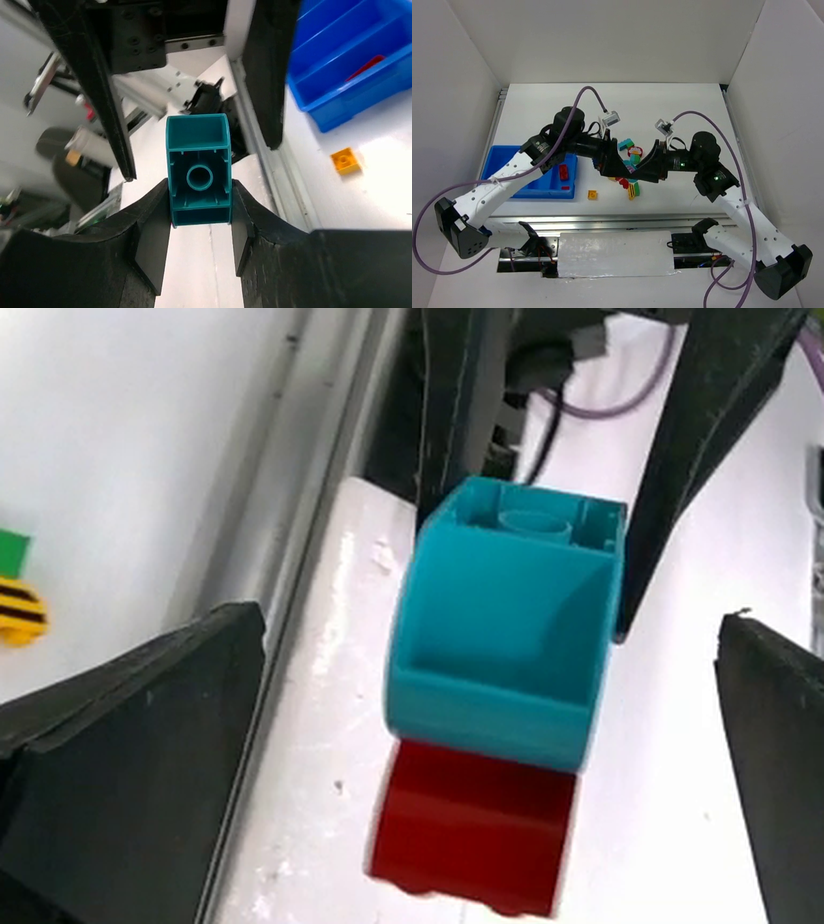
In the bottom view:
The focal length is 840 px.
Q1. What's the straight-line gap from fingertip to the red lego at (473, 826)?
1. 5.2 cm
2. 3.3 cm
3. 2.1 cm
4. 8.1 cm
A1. 2

